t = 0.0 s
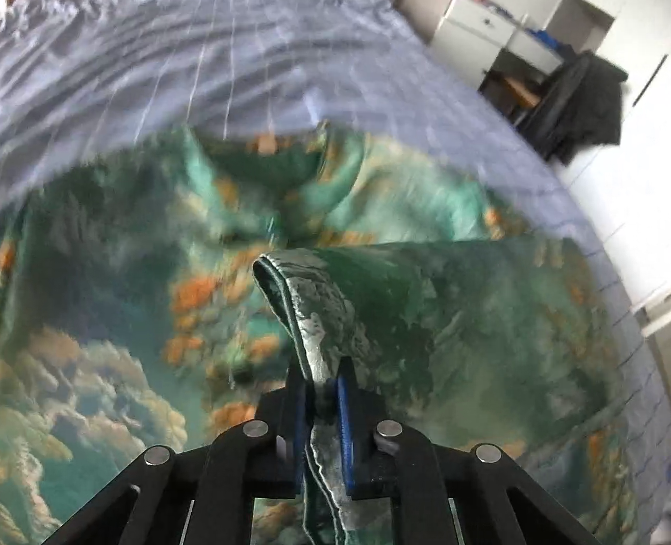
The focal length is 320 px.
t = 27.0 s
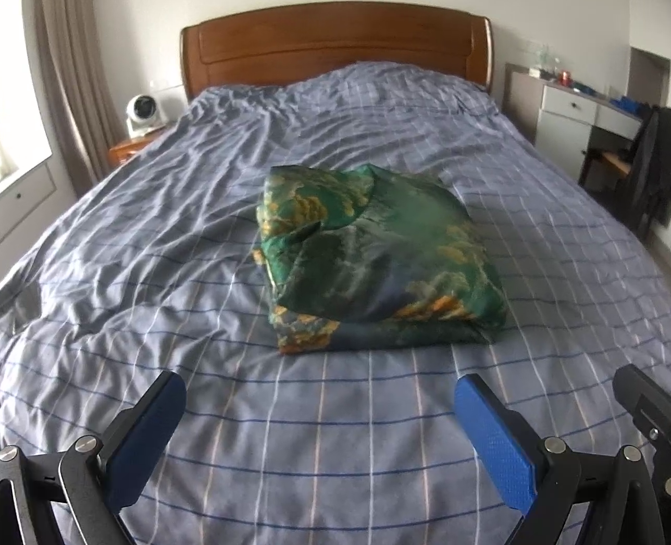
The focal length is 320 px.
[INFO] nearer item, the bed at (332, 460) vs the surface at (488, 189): The bed at (332, 460).
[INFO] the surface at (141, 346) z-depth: 30.4 cm.
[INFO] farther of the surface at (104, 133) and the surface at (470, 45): The surface at (104, 133).
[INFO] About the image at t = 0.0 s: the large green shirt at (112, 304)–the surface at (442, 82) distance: 69.9 cm.
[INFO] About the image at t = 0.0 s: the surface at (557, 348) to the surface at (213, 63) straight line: 52.0 cm.
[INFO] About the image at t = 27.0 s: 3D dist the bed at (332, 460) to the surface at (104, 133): 263.2 cm.
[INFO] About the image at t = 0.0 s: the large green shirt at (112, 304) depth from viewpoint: 15.1 cm.
